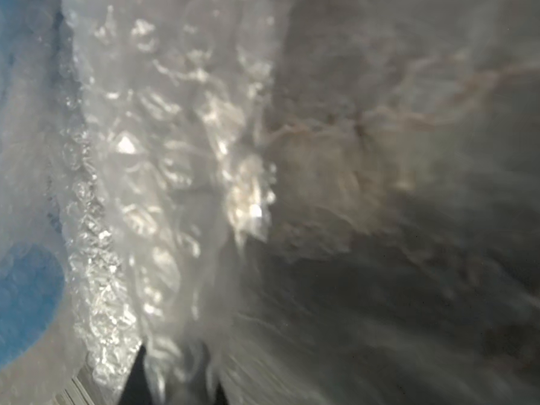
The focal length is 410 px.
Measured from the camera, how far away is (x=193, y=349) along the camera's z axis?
0.080 metres

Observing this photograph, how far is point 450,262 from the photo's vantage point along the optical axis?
0.073 m

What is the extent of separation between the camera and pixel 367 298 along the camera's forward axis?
0.282 ft

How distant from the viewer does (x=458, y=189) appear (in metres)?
0.068

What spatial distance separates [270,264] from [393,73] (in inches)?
1.91

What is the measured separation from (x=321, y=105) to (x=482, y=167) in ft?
0.080

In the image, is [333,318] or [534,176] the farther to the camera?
[333,318]

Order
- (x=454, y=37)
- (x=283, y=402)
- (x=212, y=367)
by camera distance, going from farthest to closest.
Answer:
(x=283, y=402), (x=212, y=367), (x=454, y=37)

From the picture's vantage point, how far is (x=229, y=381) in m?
0.128

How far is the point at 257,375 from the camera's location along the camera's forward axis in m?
0.118

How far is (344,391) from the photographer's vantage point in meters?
0.099

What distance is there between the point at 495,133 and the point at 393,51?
16 millimetres

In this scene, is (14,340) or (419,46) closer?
(419,46)

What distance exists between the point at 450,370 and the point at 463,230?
2.4 centimetres

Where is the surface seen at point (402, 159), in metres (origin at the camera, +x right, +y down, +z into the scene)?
(0.020, -0.007, 0.071)

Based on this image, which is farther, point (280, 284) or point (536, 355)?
point (280, 284)

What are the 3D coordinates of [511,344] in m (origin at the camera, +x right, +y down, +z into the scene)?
(0.033, 0.018, 0.073)

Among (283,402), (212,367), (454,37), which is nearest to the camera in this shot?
(454,37)

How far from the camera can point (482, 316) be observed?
74 millimetres

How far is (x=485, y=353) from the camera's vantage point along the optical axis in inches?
3.00

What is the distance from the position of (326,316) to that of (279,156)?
3.3cm

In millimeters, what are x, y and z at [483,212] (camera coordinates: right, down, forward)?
(29, 1, 67)
